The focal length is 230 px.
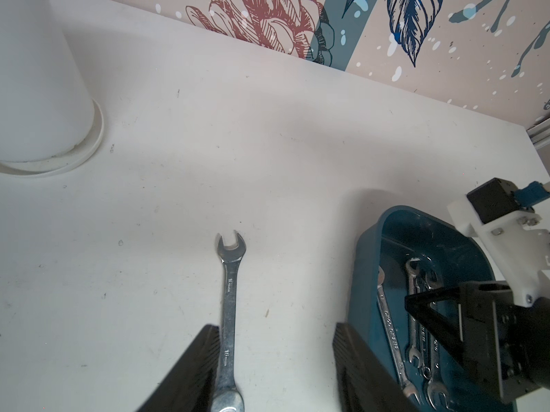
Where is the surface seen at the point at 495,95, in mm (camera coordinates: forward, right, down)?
(522, 514, -242)

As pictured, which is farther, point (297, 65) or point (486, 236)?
point (297, 65)

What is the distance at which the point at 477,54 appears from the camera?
451mm

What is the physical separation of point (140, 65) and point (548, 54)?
77.6cm

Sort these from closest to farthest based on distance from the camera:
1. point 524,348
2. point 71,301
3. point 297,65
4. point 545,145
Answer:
point 524,348 → point 71,301 → point 297,65 → point 545,145

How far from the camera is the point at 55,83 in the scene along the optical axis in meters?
0.194

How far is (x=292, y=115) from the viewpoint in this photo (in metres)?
0.378

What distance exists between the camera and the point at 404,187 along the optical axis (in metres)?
0.384

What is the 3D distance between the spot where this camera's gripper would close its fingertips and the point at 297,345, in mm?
183

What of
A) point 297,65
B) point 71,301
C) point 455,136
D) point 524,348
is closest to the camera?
point 524,348

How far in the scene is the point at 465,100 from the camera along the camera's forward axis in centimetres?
52.6

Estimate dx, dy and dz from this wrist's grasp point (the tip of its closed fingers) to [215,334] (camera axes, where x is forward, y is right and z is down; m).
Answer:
(-0.003, -0.025, -0.001)

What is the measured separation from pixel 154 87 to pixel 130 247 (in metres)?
0.216

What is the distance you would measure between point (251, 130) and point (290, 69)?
164mm

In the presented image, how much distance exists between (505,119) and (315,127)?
0.564 metres

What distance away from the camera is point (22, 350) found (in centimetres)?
19.7

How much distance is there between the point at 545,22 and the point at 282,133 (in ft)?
1.776

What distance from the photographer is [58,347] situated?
0.668 ft

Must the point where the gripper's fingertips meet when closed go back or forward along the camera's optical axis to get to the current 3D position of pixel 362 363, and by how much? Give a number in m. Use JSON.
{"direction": "back", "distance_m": 0.024}

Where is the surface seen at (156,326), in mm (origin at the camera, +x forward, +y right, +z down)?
(227, -113, 108)

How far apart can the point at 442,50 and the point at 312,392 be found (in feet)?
1.932

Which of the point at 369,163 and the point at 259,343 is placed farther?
the point at 369,163

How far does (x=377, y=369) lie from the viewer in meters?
0.068

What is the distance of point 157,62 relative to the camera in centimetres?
34.7

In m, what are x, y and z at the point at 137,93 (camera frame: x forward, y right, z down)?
(0.317, -0.188, -0.145)

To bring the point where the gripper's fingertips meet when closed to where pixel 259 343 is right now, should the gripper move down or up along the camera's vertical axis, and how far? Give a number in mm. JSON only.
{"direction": "down", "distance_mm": 85}

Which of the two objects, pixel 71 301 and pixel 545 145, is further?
pixel 545 145
